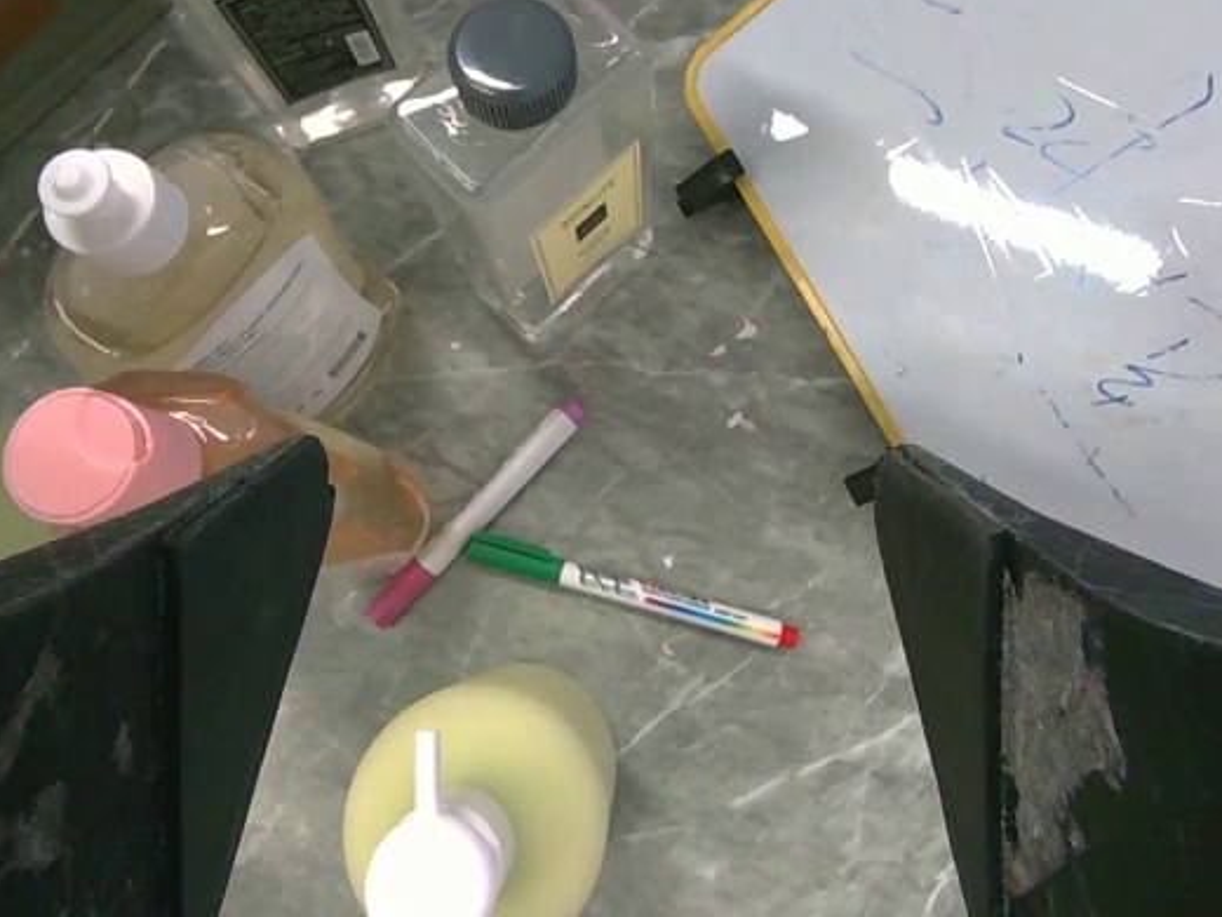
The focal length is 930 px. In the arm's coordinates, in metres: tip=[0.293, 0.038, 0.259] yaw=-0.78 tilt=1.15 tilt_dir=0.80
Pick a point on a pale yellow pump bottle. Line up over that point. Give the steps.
Pale yellow pump bottle: pixel (475, 812)
Where the gripper would land: (641, 542)
Offset right in the image ≈ -0.039 m
Offset up in the image ≈ -0.075 m
Image right, in the arm's axes = (cos(yaw), sin(yaw)) = (cos(-0.78), sin(-0.78)) = (0.711, -0.703)
Image up, in the arm's axes = (-sin(yaw), cos(yaw)) = (0.703, 0.711)
Move = offset right * image right + offset up * image up = -0.039 * (0.711, -0.703) + (-0.075) * (0.703, 0.711) = (-0.080, -0.026) m
Target = tip + move = (0.293, 0.038) + (-0.080, -0.026) = (0.213, 0.012) m
Length of the move = sqrt((-0.080)^2 + (-0.026)^2) = 0.084 m
Lined up before moving (within 0.02 m)? 0.084 >= 0.02, so no
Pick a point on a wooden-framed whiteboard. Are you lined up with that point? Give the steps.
Wooden-framed whiteboard: pixel (1046, 118)
Where the gripper would land: (641, 542)
Offset right in the image ≈ 0.153 m
Offset up in the image ≈ 0.151 m
Image right, in the arm's axes = (cos(yaw), sin(yaw)) = (cos(-0.78), sin(-0.78)) = (0.711, -0.703)
Image up, in the arm's axes = (-sin(yaw), cos(yaw)) = (0.703, 0.711)
Move = offset right * image right + offset up * image up = 0.153 * (0.711, -0.703) + 0.151 * (0.703, 0.711) = (0.215, 0.000) m
Target = tip + move = (0.293, 0.038) + (0.215, 0.000) = (0.508, 0.038) m
Length of the move = sqrt(0.215^2 + 0.000^2) = 0.215 m
Lined up (within 0.02 m)? 0.215 >= 0.02, so no
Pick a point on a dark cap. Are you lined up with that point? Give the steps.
Dark cap: pixel (513, 57)
Where the gripper would land: (641, 542)
Offset right in the image ≈ -0.033 m
Offset up in the image ≈ 0.119 m
Image right, in the arm's axes = (cos(yaw), sin(yaw)) = (cos(-0.78), sin(-0.78)) = (0.711, -0.703)
Image up, in the arm's axes = (-sin(yaw), cos(yaw)) = (0.703, 0.711)
Move = offset right * image right + offset up * image up = -0.033 * (0.711, -0.703) + 0.119 * (0.703, 0.711) = (0.060, 0.108) m
Target = tip + move = (0.293, 0.038) + (0.060, 0.108) = (0.353, 0.146) m
Length of the move = sqrt(0.060^2 + 0.108^2) = 0.124 m
Lined up (within 0.02 m)? 0.124 >= 0.02, so no
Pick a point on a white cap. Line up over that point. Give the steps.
White cap: pixel (116, 212)
Where the gripper would land: (641, 542)
Offset right in the image ≈ -0.133 m
Offset up in the image ≈ 0.071 m
Image right, in the arm's axes = (cos(yaw), sin(yaw)) = (cos(-0.78), sin(-0.78)) = (0.711, -0.703)
Image up, in the arm's axes = (-sin(yaw), cos(yaw)) = (0.703, 0.711)
Move = offset right * image right + offset up * image up = -0.133 * (0.711, -0.703) + 0.071 * (0.703, 0.711) = (-0.045, 0.144) m
Target = tip + move = (0.293, 0.038) + (-0.045, 0.144) = (0.248, 0.182) m
Length of the move = sqrt((-0.045)^2 + 0.144^2) = 0.151 m
Lined up before moving (within 0.02 m)? 0.151 >= 0.02, so no
